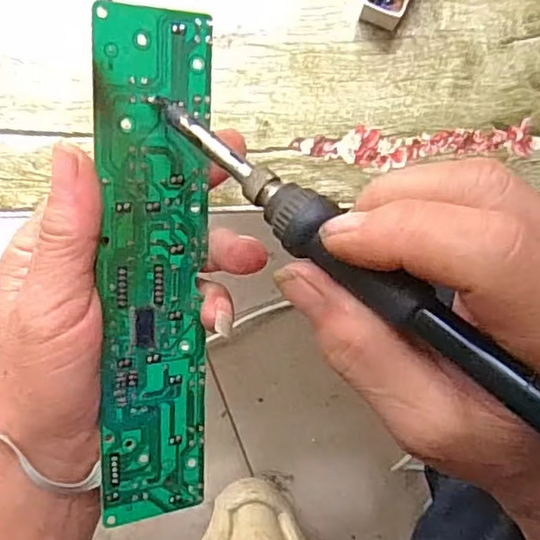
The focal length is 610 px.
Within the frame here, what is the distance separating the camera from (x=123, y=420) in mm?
247

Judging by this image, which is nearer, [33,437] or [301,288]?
[301,288]

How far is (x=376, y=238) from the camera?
0.550 feet

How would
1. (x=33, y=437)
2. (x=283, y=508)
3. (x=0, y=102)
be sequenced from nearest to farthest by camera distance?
1. (x=33, y=437)
2. (x=0, y=102)
3. (x=283, y=508)

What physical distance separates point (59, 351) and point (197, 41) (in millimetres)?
128

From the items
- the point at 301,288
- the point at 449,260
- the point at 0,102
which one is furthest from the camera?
the point at 0,102

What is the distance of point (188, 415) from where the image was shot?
0.262 metres

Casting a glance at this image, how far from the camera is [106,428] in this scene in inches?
9.58

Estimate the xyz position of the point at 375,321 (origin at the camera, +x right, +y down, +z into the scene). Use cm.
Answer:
(3.2, 1.6, 18.7)

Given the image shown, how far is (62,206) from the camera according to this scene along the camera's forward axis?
8.40 inches

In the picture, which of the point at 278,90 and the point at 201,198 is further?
the point at 278,90

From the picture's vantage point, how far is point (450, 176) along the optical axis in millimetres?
181

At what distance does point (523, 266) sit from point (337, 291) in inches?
2.17

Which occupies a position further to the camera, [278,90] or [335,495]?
[335,495]

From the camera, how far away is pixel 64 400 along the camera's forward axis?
226mm

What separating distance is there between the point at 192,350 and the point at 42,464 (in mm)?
75

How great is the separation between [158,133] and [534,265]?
0.143 meters

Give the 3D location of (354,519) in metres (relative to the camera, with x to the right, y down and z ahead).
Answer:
(0.111, 0.335, 0.821)

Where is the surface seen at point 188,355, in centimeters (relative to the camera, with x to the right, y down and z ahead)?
(-3.5, 3.7, 25.7)

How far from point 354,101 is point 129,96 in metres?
0.135

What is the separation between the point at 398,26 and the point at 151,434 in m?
0.235

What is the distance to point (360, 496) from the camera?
82.5 cm

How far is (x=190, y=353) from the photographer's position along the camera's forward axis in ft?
0.844
